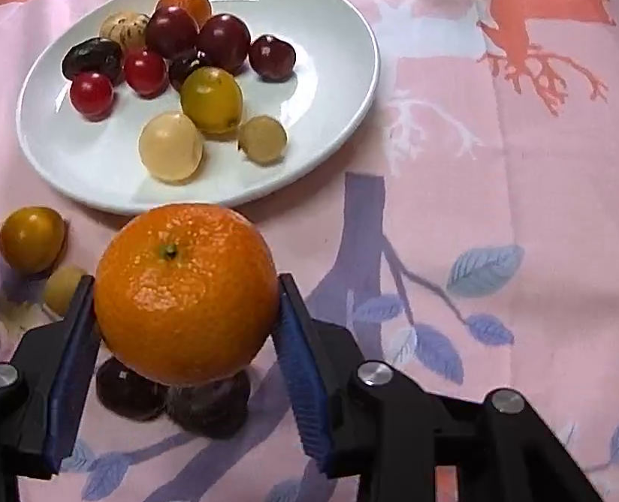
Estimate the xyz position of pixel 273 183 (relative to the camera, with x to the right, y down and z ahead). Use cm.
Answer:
(-1.8, -3.3, 22.7)

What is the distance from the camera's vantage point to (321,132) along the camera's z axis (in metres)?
0.269

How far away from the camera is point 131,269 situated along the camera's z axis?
0.099 metres

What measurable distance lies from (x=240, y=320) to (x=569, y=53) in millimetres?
348

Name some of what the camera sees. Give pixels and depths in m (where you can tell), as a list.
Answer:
- small tan fruit (64, 287)
- yellow-orange tomato (32, 238): 0.219 m
- round table (572, 146): 0.265 m
- oval white plate (316, 11): 0.322 m

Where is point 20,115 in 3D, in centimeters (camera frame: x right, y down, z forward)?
(-19.2, -8.8, 25.6)

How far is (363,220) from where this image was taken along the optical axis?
0.256m

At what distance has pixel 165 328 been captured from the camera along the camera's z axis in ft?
0.314

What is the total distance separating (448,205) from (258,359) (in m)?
0.133

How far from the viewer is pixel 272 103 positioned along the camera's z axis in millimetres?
295

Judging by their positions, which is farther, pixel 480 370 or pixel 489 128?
pixel 489 128

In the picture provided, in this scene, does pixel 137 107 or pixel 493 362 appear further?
pixel 137 107

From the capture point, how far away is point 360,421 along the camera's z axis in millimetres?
75

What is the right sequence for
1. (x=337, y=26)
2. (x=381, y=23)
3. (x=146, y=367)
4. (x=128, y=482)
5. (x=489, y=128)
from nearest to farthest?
(x=146, y=367) → (x=128, y=482) → (x=489, y=128) → (x=337, y=26) → (x=381, y=23)

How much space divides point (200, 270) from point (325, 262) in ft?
0.485

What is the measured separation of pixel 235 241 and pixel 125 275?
0.087 ft

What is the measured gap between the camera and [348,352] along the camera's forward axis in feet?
0.294

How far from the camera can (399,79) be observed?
307mm
